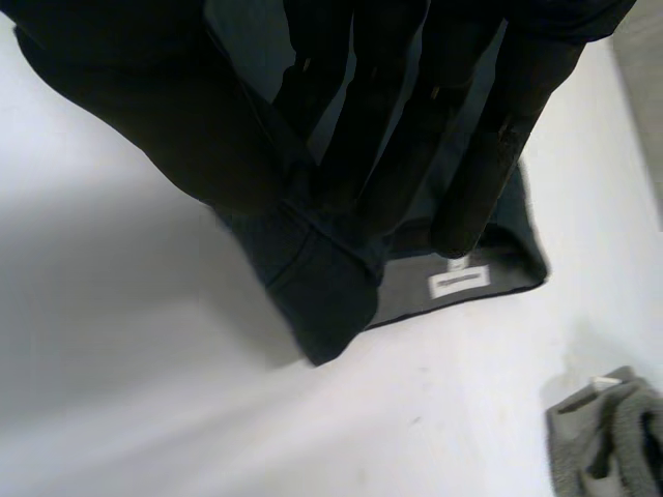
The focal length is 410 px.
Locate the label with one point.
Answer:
(458, 281)

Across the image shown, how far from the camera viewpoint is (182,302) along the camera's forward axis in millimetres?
210

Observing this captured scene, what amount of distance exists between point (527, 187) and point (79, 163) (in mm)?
391

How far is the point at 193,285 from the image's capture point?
0.21 meters

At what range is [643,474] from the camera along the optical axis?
1.058 feet

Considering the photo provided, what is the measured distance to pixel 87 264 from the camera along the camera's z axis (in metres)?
0.19

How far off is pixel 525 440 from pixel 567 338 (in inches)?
4.74

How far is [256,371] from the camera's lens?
8.76 inches

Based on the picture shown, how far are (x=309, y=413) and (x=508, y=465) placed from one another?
18.9 centimetres

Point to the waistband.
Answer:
[322,300]

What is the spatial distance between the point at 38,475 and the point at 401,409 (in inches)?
7.81

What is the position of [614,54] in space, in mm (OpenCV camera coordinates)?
(463, -309, 653)

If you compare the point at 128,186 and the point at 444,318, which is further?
the point at 444,318

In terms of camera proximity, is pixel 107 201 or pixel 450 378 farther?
pixel 450 378

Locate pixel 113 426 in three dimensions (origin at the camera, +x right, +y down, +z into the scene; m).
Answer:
(-0.097, 0.082, 0.182)

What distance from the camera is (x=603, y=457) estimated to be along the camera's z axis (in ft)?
1.12

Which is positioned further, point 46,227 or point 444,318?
point 444,318

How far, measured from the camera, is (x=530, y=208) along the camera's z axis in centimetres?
40.9

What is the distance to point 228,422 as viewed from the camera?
209 mm
